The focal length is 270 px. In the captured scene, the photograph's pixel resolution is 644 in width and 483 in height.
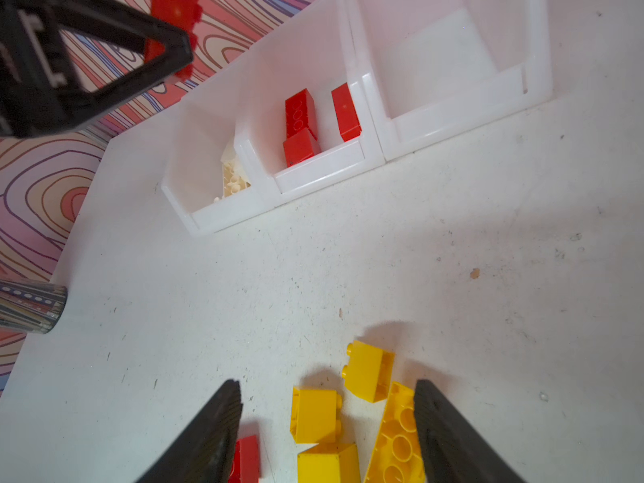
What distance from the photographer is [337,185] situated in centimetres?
28.9

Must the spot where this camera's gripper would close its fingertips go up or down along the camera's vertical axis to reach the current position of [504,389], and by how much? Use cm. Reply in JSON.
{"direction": "down", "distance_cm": 3.7}

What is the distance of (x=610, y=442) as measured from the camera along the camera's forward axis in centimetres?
14.1

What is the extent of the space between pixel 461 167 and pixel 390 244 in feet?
0.282

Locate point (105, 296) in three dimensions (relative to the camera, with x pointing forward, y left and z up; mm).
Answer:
(444, 354, -84)

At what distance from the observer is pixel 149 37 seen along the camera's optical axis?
0.150 m

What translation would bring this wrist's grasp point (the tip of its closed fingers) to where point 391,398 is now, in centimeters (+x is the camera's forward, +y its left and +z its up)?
(8.2, -4.6, -4.6)

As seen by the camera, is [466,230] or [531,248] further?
[466,230]

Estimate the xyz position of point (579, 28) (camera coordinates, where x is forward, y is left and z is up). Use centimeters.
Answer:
(22.2, -21.2, 16.4)

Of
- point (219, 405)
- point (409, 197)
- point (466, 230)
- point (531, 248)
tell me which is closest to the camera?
point (219, 405)

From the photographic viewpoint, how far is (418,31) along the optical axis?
0.304 m

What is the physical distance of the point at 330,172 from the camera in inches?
9.99

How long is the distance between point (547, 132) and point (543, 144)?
10 mm

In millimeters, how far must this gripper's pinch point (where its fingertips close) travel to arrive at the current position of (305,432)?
130

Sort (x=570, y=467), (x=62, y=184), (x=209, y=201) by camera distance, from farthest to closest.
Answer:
(x=62, y=184) > (x=209, y=201) > (x=570, y=467)

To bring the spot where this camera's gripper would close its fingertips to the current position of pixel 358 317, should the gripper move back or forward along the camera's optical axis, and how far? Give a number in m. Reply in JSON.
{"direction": "forward", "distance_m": 0.134}

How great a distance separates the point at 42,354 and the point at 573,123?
79.0 cm

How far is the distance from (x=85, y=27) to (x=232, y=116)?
230mm

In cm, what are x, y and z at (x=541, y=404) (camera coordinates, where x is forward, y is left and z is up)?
(15.8, -12.9, -9.0)

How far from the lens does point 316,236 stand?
0.278 metres

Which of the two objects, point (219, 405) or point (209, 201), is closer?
point (219, 405)

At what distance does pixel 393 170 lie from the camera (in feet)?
0.860

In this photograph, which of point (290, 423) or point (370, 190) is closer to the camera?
point (290, 423)

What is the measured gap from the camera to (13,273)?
1.885ft

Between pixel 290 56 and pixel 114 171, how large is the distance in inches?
20.47

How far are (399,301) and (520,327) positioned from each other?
80mm

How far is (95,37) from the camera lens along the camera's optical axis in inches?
6.51
